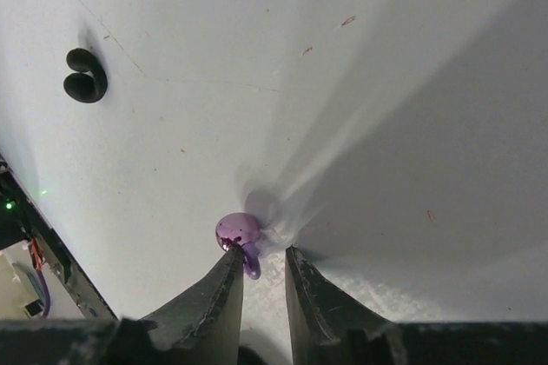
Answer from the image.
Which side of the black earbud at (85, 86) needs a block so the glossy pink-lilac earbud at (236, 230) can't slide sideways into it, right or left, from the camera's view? Right.
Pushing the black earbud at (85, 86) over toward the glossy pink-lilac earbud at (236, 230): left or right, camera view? Right.
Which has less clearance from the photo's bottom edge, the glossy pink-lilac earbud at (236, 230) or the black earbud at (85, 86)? The glossy pink-lilac earbud.
